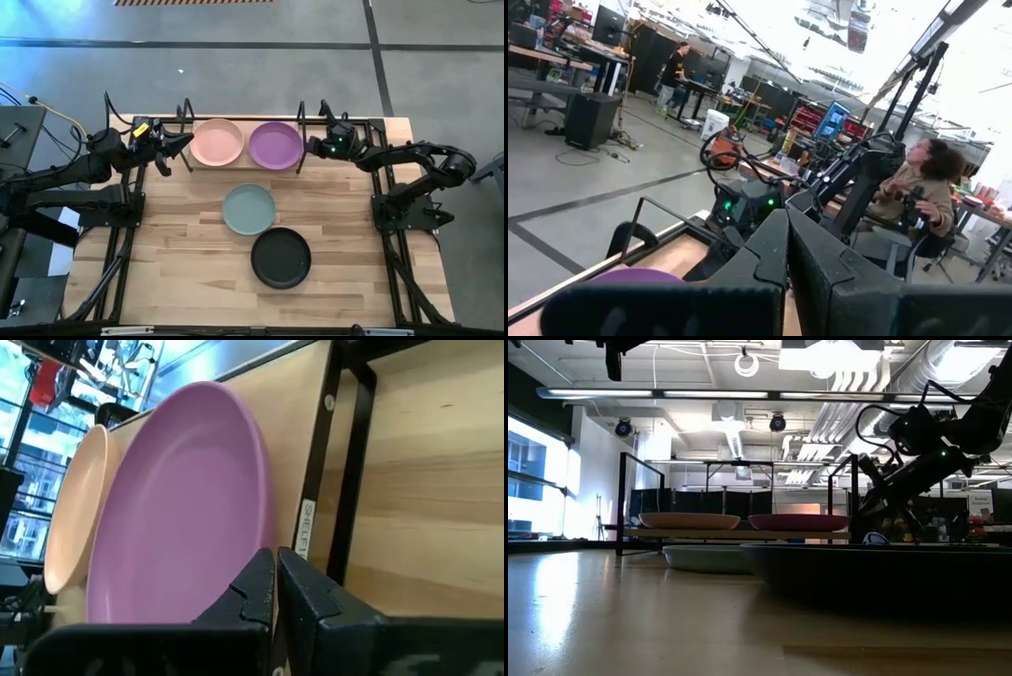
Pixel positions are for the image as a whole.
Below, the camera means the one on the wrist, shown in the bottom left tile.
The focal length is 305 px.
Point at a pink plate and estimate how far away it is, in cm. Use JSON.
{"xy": [76, 508], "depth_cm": 39.4}
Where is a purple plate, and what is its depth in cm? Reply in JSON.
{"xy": [189, 508], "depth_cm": 22.0}
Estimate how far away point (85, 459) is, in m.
0.388
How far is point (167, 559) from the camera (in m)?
0.228
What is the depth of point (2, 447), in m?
2.836
